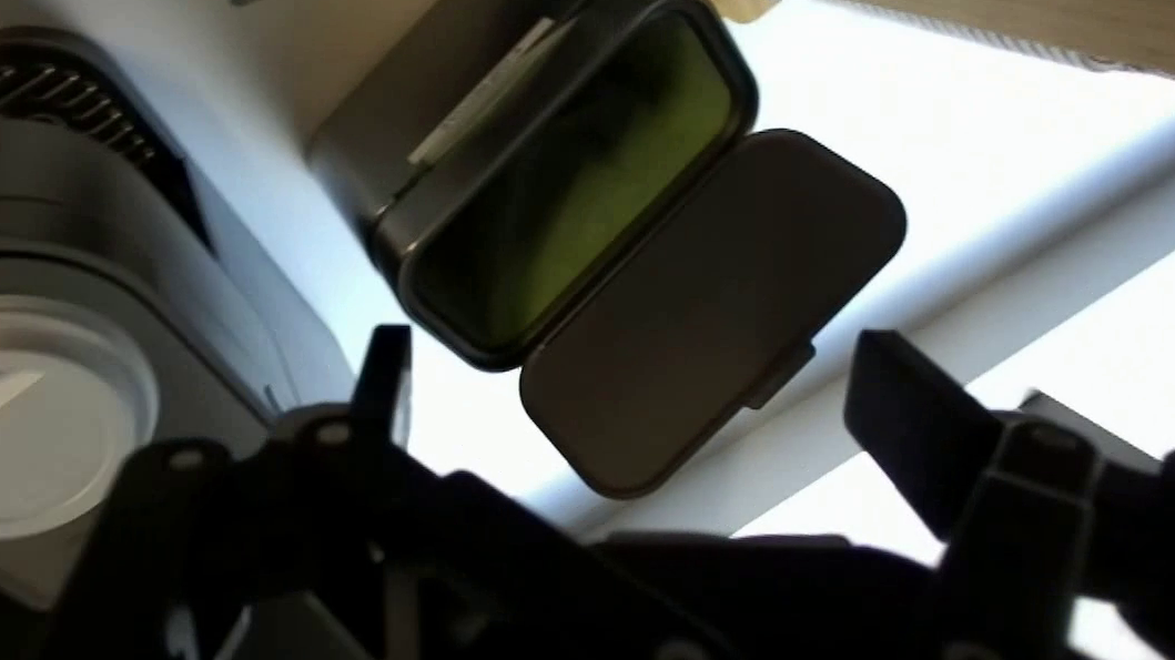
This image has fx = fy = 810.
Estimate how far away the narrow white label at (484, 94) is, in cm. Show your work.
Actual size ≈ 11.8 cm
Endpoints: (418, 164), (554, 22)
Size in pixels = √((554 - 418)² + (164 - 22)²) = 197 px
Depth = focal length · actual size / size in pixels = 810 · 11.8 / 197 = 48.5 cm
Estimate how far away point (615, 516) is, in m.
0.979
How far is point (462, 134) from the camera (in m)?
0.482
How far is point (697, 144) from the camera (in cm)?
51.3
